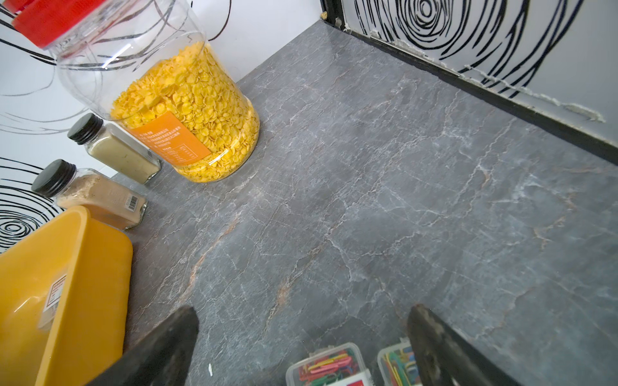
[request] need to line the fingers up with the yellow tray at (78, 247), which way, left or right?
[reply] left
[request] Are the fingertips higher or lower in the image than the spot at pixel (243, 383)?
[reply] higher
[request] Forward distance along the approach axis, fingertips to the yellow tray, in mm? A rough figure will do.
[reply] 107
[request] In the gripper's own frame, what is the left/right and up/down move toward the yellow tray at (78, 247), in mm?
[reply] left by 227, down by 55
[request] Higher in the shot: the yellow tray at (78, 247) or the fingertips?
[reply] the yellow tray at (78, 247)
